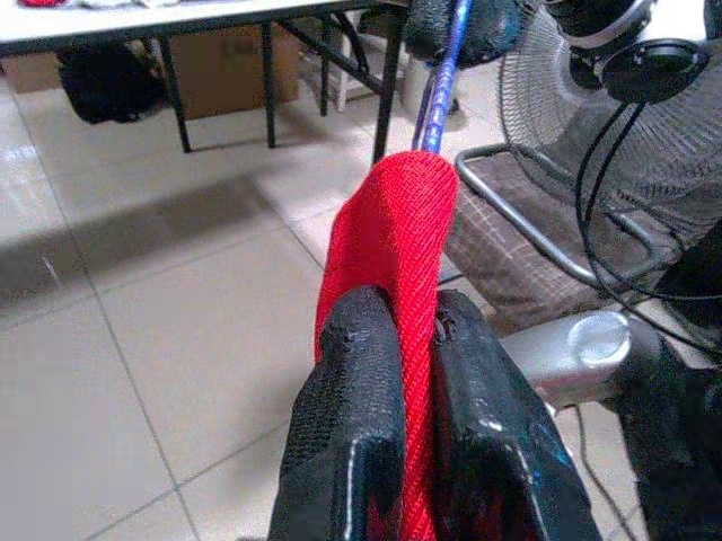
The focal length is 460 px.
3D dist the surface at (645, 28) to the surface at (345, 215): 31.0 cm
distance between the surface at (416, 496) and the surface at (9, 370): 122.8 cm
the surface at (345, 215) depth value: 12.5 cm
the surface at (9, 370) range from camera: 99.4 cm
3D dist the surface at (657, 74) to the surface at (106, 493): 106.2 cm
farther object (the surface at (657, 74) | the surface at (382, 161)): The surface at (657, 74)
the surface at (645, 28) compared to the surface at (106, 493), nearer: The surface at (645, 28)
